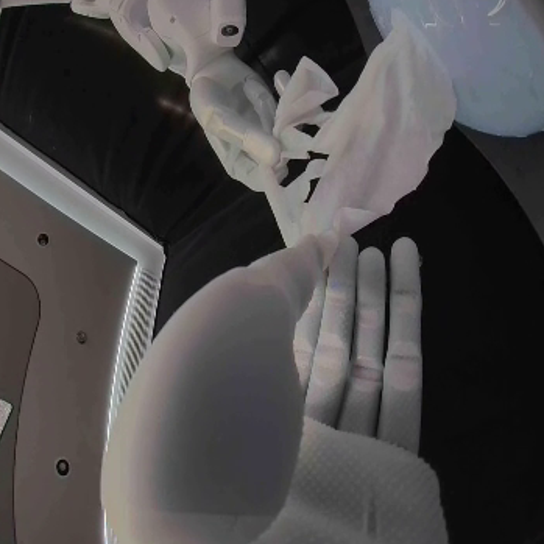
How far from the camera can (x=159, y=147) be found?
3.524 ft

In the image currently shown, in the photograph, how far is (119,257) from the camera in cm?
118.7

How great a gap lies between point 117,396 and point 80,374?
24.9cm

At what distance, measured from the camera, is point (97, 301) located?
0.995 metres

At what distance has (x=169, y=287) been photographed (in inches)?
52.46

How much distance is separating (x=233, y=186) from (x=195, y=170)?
0.268m

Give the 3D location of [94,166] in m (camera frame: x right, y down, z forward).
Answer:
(-1.114, -0.597, 1.023)

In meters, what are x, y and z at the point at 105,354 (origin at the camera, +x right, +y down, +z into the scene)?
(-0.982, 0.358, 0.958)

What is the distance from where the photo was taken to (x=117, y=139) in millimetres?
970

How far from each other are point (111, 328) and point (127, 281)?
28.0 centimetres

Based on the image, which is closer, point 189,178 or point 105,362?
point 105,362

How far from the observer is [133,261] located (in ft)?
4.179

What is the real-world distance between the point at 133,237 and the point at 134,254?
10.4cm

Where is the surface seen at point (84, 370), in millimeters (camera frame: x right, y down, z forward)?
(-1033, 397, 822)

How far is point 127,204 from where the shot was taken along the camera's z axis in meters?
1.269

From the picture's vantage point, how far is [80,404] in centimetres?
73.5

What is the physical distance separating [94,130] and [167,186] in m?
0.553

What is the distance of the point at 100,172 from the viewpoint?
106.2 centimetres

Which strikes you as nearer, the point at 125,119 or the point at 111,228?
the point at 125,119

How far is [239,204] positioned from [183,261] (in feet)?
1.661

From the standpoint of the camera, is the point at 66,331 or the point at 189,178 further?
the point at 189,178
